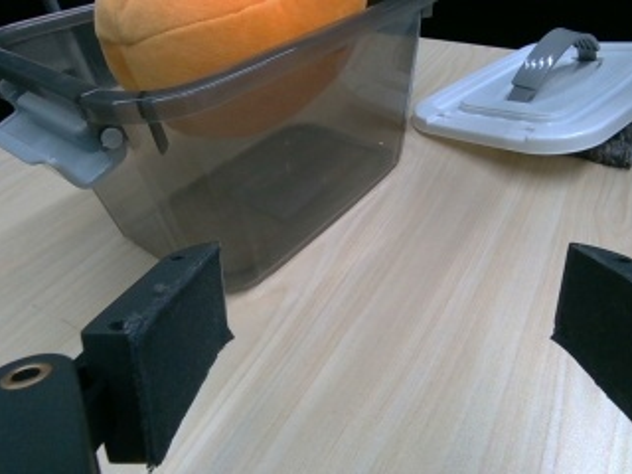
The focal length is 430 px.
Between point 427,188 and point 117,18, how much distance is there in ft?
0.709

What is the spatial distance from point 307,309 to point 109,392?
0.590 feet

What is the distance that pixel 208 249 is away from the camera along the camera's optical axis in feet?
0.307

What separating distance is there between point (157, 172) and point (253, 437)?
0.406 ft

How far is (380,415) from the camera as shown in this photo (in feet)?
0.633

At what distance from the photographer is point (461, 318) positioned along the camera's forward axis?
0.226m

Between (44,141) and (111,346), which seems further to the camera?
(44,141)

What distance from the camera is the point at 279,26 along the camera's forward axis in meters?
0.225

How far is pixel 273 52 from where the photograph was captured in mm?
182

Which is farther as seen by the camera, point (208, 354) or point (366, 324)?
point (366, 324)

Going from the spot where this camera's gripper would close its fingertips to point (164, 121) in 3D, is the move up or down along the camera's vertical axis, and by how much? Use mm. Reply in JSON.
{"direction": "up", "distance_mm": 50}

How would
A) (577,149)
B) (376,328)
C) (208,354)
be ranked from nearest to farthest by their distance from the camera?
1. (208,354)
2. (376,328)
3. (577,149)

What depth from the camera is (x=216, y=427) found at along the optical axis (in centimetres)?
19.8

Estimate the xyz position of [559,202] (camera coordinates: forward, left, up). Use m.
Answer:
(0.288, -0.172, 0.024)

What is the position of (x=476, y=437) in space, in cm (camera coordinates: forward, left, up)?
(18.0, -7.0, -8.7)

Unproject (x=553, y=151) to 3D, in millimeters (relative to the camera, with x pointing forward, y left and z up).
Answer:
(286, -167, 60)

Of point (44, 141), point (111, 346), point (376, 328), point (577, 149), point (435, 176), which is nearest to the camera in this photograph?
point (111, 346)

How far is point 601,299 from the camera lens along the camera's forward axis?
0.080 m

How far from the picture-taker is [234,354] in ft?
0.742

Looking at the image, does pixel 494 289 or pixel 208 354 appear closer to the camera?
pixel 208 354

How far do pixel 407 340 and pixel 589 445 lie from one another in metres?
0.091

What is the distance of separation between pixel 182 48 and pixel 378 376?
7.34 inches

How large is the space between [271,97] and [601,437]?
0.208m

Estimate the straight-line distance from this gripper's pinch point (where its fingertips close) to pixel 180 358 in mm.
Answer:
57

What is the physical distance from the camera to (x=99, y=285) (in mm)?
274

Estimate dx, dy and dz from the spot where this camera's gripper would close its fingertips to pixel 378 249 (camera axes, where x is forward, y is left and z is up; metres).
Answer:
(0.160, -0.020, -0.001)

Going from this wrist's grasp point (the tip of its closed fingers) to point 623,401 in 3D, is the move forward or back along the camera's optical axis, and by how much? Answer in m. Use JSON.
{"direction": "back", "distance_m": 0.037}
